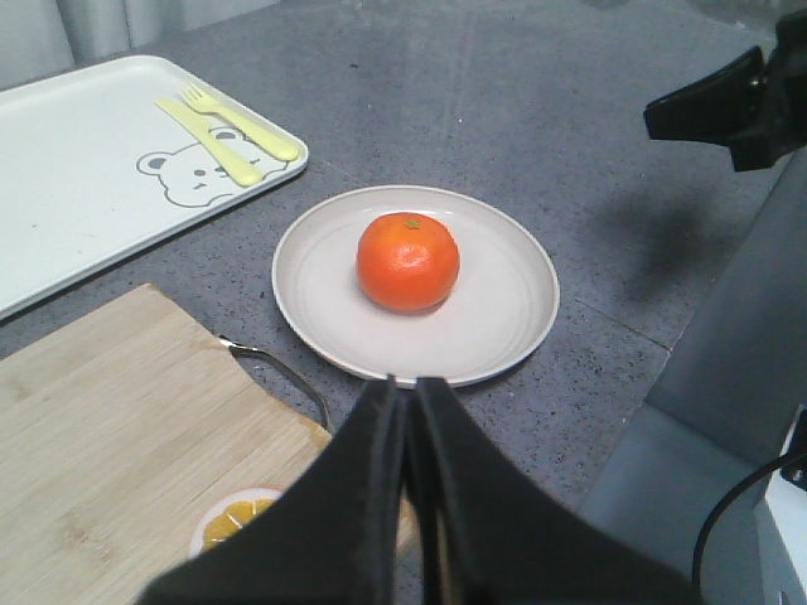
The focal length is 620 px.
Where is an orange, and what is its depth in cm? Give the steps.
Pixel: (407, 257)
Endpoints: (356, 262), (459, 262)
Apparent size = 459 − 356 = 103 px
Actual size ≈ 7.0 cm
Depth = focal length × actual size / apparent size = 620 × 7.0 / 103 = 42.1 cm
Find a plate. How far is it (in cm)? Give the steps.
Pixel: (499, 309)
Endpoints: (272, 286), (557, 286)
Apparent size = 557 − 272 = 285 px
Actual size ≈ 19.5 cm
Depth = focal length × actual size / apparent size = 620 × 19.5 / 285 = 42.4 cm
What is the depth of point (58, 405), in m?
0.339
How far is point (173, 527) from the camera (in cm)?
29.6
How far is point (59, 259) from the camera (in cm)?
43.4
